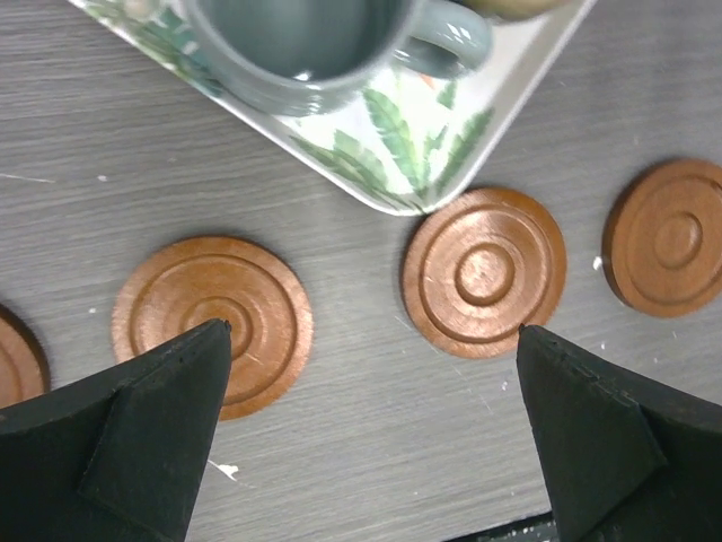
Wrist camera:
Operator: depth of pixel (439,314)
Robot: 0.301 m or so.
Operator: From the camera, how far is pixel (225,364)?
Robot: It's 0.146 m away.
Operator: From the camera's point of view, is pixel (275,444) or pixel (23,376) farther away?
Robot: Probably pixel (275,444).
Operator: Looking at this photo, what's the depth of pixel (674,133)?
Robot: About 0.314 m from the camera.
Operator: Out of pixel (128,70) and pixel (571,398), which one is the farther away?
Robot: That would be pixel (128,70).
